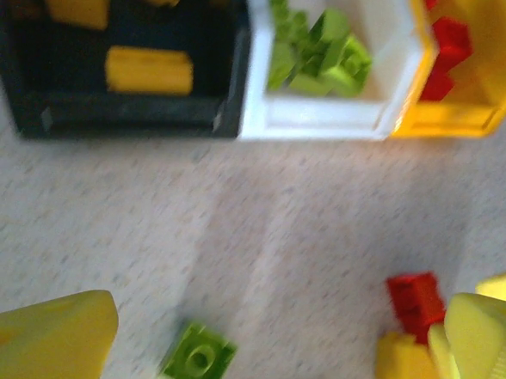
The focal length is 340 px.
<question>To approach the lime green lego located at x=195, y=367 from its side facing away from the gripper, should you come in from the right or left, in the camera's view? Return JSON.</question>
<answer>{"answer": "left"}</answer>
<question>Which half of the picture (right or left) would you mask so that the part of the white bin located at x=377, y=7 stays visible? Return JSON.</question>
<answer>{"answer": "left"}</answer>
